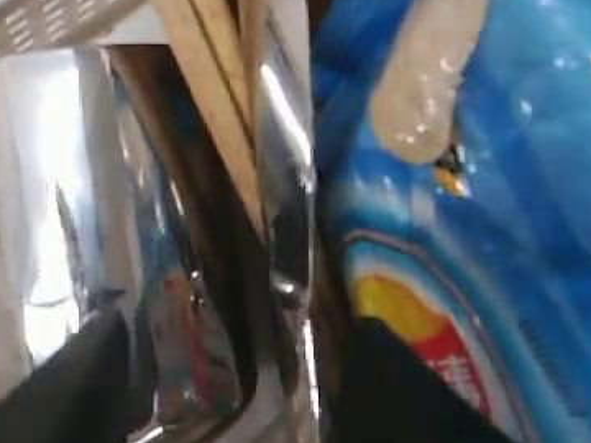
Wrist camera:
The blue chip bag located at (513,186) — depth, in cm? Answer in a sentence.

Relative to the camera, the blue chip bag located at (513,186) sits at a depth of 11.4 cm.

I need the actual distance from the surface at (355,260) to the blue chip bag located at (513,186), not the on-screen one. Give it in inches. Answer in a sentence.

The estimated distance from the blue chip bag located at (513,186) to the surface at (355,260) is 1.1 in.

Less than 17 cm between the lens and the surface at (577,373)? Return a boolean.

true

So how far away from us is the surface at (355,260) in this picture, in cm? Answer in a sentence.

The camera sees the surface at (355,260) at a depth of 13.1 cm.

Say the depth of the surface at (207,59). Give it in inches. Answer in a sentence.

Measured from the camera, the surface at (207,59) is 4.6 in away.

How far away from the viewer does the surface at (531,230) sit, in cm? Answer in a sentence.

Seen from the camera, the surface at (531,230) lies at a depth of 11.5 cm.

